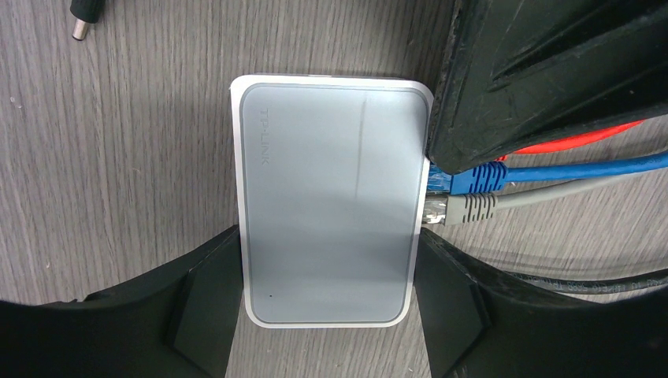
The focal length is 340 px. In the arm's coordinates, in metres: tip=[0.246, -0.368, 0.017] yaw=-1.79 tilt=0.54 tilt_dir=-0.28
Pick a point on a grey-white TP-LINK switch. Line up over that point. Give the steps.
Grey-white TP-LINK switch: pixel (328, 205)
Going straight down, the gripper lands at: (326, 231)
Gap right in the image ≈ 0.001 m
Gap up in the image ≈ 0.020 m
Image right, in the arm's axes = (cos(yaw), sin(yaw)) = (cos(-1.79), sin(-1.79)) = (-0.217, -0.976)
Image up, in the arm's axes = (-sin(yaw), cos(yaw)) = (0.976, -0.217)
Move = gap right × image right + gap up × image up = 0.001 × (-0.217, -0.976) + 0.020 × (0.976, -0.217) = (0.019, -0.005) m
Goal = tip + move = (0.246, -0.368) + (0.019, -0.005) = (0.265, -0.373) m
Distance to move = √(0.019² + (-0.005)²) = 0.01965 m
Lined up to begin with (within 0.02 m)? 0.01965 < 0.02, so yes
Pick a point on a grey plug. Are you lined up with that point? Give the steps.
Grey plug: pixel (466, 209)
Going straight down, the gripper lands at: (326, 231)
Gap right in the image ≈ 0.056 m
Gap up in the image ≈ 0.014 m
Image right, in the arm's axes = (cos(yaw), sin(yaw)) = (cos(-1.79), sin(-1.79)) = (-0.217, -0.976)
Image up, in the arm's axes = (-sin(yaw), cos(yaw)) = (0.976, -0.217)
Move = gap right × image right + gap up × image up = 0.056 × (-0.217, -0.976) + 0.014 × (0.976, -0.217) = (0.002, -0.058) m
Goal = tip + move = (0.246, -0.368) + (0.002, -0.058) = (0.248, -0.426) m
Distance to move = √(0.002² + (-0.058)²) = 0.058 m
Lined up (within 0.02 m)? 0.058 ≥ 0.02, so no
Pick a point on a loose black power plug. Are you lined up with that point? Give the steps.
Loose black power plug: pixel (83, 20)
Going straight down, the gripper lands at: (326, 231)
Gap right in the image ≈ -0.082 m
Gap up in the image ≈ 0.083 m
Image right, in the arm's axes = (cos(yaw), sin(yaw)) = (cos(-1.79), sin(-1.79)) = (-0.217, -0.976)
Image up, in the arm's axes = (-sin(yaw), cos(yaw)) = (0.976, -0.217)
Move = gap right × image right + gap up × image up = -0.082 × (-0.217, -0.976) + 0.083 × (0.976, -0.217) = (0.099, 0.062) m
Goal = tip + move = (0.246, -0.368) + (0.099, 0.062) = (0.345, -0.306) m
Distance to move = √(0.099² + 0.062²) = 0.117 m
Lined up (within 0.02 m)? 0.117 ≥ 0.02, so no
